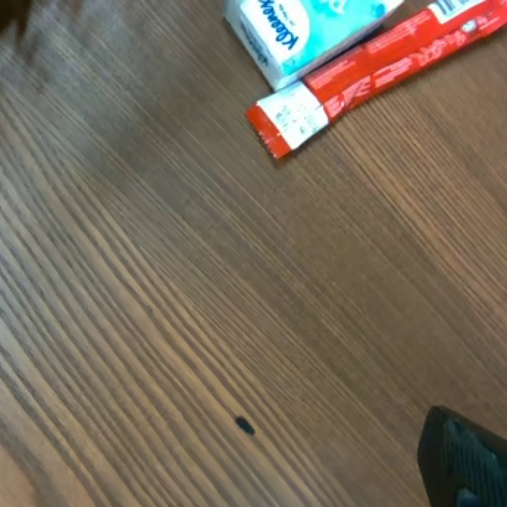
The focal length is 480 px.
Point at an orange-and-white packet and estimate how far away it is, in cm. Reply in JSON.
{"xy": [294, 112], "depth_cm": 25.2}
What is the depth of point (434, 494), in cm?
9.1
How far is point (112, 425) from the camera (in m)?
0.256
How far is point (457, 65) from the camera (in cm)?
26.5
